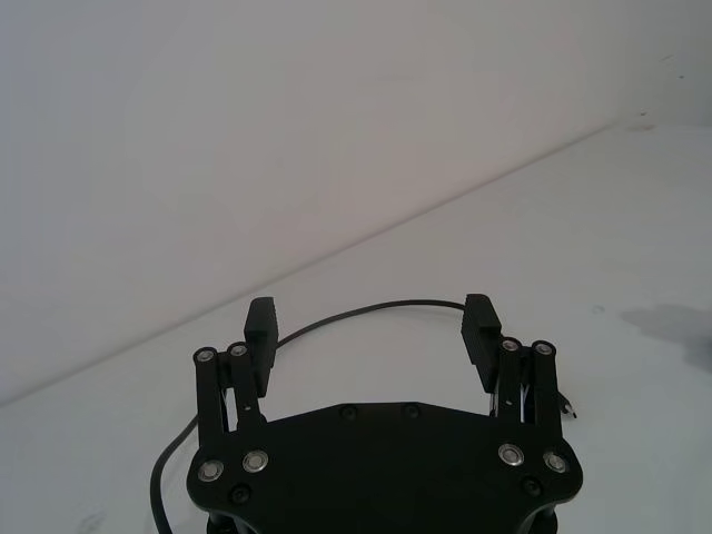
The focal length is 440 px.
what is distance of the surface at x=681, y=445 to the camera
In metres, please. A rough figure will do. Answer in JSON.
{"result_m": 0.24}
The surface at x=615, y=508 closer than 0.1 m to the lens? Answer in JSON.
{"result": false}
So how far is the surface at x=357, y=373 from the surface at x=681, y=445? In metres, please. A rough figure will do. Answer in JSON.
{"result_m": 0.21}
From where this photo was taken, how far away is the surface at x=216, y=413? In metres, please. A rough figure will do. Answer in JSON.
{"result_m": 0.13}
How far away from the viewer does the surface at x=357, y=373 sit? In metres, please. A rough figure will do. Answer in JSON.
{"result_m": 0.34}
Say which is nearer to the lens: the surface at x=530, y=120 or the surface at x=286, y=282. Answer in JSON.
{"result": "surface at x=286, y=282"}
